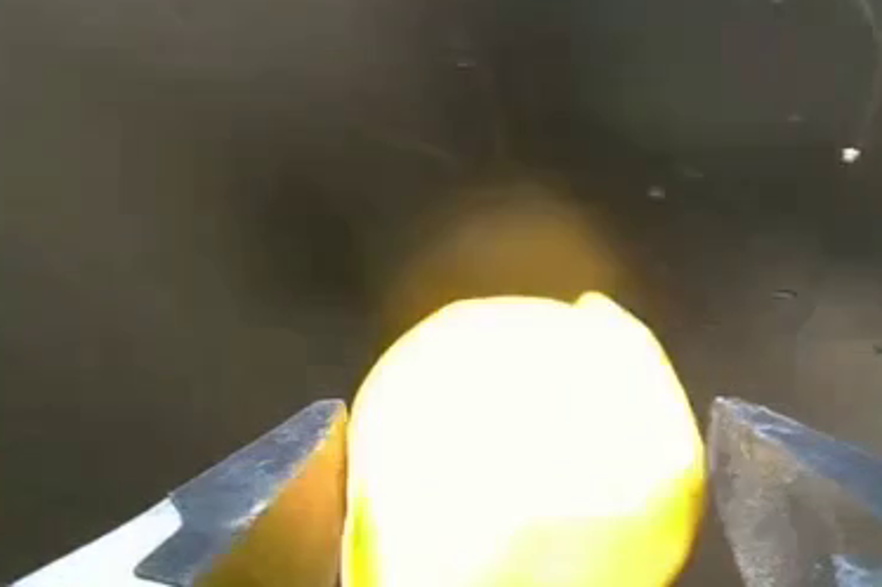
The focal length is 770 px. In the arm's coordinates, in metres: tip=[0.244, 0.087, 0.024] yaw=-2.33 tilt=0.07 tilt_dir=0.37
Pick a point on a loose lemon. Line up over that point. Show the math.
Loose lemon: pixel (515, 491)
Going straight down, the gripper lands at: (545, 432)
Offset right in the image ≈ -0.004 m
Offset up in the image ≈ -0.004 m
Image right, in the arm's axes = (cos(yaw), sin(yaw)) = (cos(-2.33), sin(-2.33)) = (-0.688, -0.725)
Image up, in the arm's axes = (-sin(yaw), cos(yaw)) = (0.725, -0.688)
Move = offset right · image right + offset up · image up = -0.004 · (-0.688, -0.725) + (-0.004) · (0.725, -0.688) = (0.000, 0.006) m
New position = tip + move = (0.244, 0.087) + (0.000, 0.006) = (0.244, 0.093) m
Length of the move = √(0.000² + 0.006²) = 0.006 m
Lined up before moving (within 0.02 m)? 0.006 < 0.02, so yes
